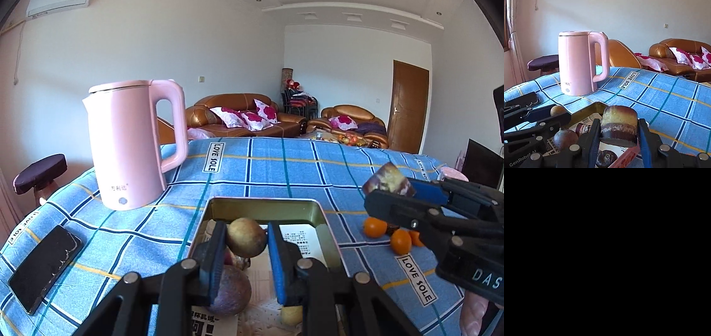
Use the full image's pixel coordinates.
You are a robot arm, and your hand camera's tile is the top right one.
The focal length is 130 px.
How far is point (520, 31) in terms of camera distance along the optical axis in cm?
184.5

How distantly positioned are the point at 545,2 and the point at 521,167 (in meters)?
2.481

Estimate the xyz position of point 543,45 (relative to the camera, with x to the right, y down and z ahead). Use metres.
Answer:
(-1.125, -0.677, 2.060)

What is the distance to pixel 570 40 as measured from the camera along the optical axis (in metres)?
0.386

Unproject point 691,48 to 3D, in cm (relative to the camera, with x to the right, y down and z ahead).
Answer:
(177.6, -78.4, 236.7)

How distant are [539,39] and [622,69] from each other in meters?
2.057

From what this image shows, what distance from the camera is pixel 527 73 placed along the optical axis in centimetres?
194.2

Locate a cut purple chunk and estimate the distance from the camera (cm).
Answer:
(619,128), 9.6 cm

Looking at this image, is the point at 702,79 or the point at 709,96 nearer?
the point at 709,96

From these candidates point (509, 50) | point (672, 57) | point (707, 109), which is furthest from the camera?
point (672, 57)

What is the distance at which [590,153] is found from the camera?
7.5cm

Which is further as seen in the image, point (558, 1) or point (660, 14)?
point (660, 14)

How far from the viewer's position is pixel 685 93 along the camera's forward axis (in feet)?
1.169

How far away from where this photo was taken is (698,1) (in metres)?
2.269

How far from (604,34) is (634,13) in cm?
219.7

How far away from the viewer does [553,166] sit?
0.064m

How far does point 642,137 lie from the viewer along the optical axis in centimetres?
9.1

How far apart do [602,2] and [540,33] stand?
47.01 inches
